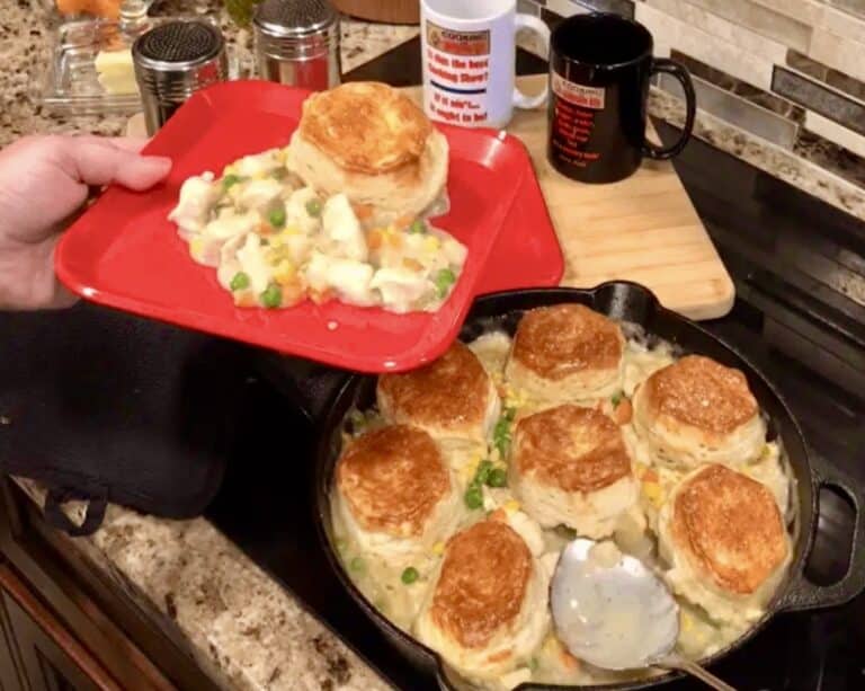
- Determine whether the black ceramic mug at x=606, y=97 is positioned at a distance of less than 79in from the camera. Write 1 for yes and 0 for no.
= 1
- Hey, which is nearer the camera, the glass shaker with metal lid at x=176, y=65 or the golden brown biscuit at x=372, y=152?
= golden brown biscuit
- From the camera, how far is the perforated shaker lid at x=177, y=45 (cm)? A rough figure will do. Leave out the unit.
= 136
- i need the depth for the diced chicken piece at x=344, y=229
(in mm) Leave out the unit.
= 1082
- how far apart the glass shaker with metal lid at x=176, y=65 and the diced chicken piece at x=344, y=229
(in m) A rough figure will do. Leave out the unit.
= 0.32
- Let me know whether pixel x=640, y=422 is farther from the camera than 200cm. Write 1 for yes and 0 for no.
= 0
